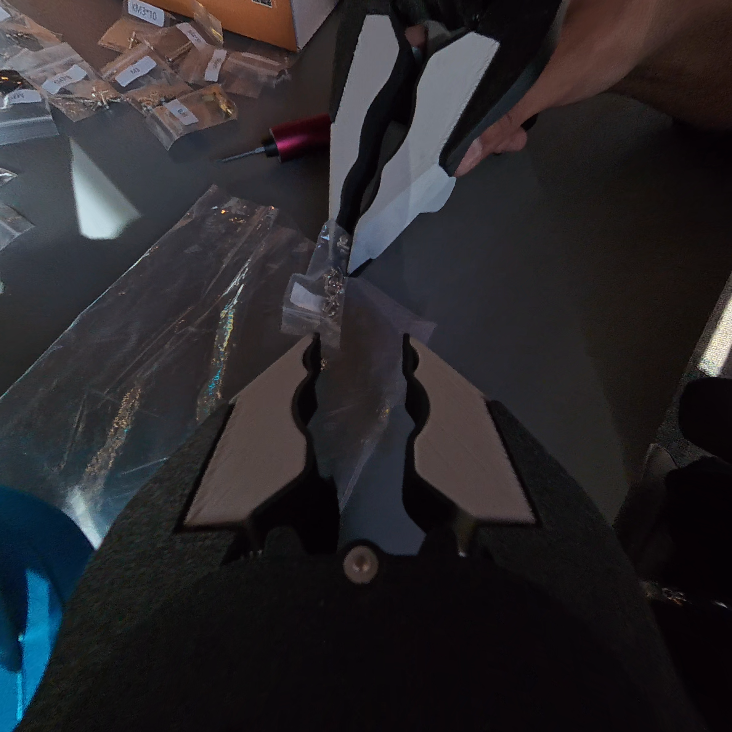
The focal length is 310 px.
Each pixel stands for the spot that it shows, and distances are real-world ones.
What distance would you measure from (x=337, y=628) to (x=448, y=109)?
162 millimetres

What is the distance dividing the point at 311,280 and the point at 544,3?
0.419ft

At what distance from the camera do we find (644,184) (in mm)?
219

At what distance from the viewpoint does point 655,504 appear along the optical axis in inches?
11.43

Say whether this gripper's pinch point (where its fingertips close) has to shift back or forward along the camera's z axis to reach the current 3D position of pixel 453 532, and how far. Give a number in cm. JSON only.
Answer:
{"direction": "back", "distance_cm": 9.3}

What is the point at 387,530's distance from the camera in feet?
0.477

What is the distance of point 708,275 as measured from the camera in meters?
0.198

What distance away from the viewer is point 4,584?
0.075 meters

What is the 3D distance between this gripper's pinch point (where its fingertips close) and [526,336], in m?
0.098

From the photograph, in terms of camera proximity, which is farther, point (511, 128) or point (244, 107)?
point (244, 107)

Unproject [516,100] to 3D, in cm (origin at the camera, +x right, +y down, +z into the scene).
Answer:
(5.6, -10.0, 11.5)

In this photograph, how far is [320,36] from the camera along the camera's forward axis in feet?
0.825

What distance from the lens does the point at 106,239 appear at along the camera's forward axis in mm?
185

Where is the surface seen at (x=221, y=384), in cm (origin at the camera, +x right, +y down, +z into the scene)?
(-7.6, 1.0, 16.2)

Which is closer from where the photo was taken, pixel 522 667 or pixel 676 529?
pixel 522 667

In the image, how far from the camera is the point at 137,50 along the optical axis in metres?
0.229

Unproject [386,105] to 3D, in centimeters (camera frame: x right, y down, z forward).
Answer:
(0.9, -11.8, 14.0)

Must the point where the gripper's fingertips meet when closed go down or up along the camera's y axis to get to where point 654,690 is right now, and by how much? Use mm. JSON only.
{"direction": "down", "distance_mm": 59}

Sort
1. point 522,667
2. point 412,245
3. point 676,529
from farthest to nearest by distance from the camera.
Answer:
point 676,529 → point 412,245 → point 522,667

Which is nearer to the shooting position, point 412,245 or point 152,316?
point 152,316

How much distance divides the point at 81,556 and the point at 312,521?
8.1cm

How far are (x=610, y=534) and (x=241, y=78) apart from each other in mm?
330

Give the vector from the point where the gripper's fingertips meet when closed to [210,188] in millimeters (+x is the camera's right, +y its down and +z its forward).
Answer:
(-101, -101, 47)

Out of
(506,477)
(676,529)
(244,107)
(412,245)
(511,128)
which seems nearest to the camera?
(506,477)

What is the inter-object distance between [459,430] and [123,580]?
7.6 centimetres

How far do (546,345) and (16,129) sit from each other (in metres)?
0.367

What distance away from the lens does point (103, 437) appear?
15.1 cm
